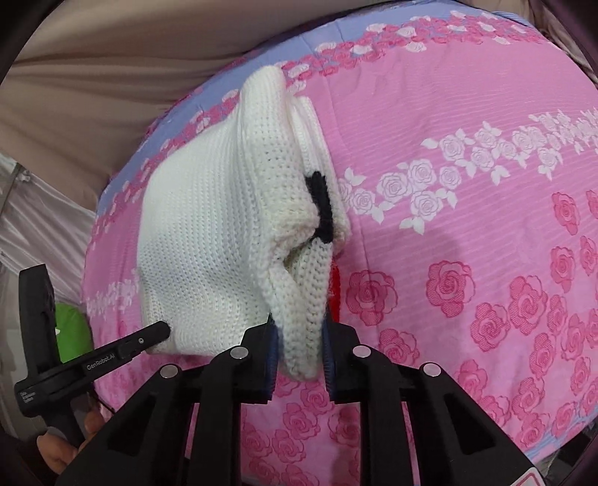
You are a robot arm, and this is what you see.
Q: How far is the bedsheet located at (x=467, y=232) from where the picture was taken?
1) 106 centimetres
2) 14 centimetres
3) 27 centimetres
4) 53 centimetres
A: 2) 14 centimetres
Q: Depth-wise, which is further back, the spot at (x=462, y=208) or the spot at (x=180, y=299)?
1) the spot at (x=180, y=299)
2) the spot at (x=462, y=208)
A: 1) the spot at (x=180, y=299)
Q: Please report the distance between the lens and the sweater located at (x=209, y=232).
1) 16 centimetres
2) 8 centimetres
3) 4 centimetres
A: 1) 16 centimetres
Q: Is it the case that the spot at (x=183, y=408) lies farther from the camera than the spot at (x=212, y=105)?
1) Yes
2) No
A: 2) No
